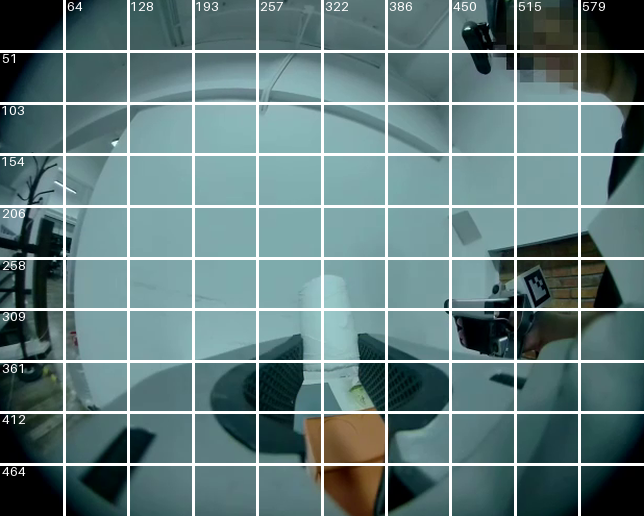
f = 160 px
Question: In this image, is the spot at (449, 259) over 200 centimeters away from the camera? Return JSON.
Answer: {"answer": false}

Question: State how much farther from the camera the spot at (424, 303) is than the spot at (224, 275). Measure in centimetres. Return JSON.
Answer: {"answer_cm": 18.4}

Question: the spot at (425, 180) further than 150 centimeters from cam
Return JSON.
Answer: {"answer": false}

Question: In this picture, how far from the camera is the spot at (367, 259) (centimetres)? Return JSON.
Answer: {"answer_cm": 67.9}

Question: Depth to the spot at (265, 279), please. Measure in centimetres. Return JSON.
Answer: {"answer_cm": 57.5}

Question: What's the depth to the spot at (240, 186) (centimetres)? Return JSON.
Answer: {"answer_cm": 59.3}

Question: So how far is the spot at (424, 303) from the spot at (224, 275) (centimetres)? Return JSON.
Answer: {"answer_cm": 94.8}

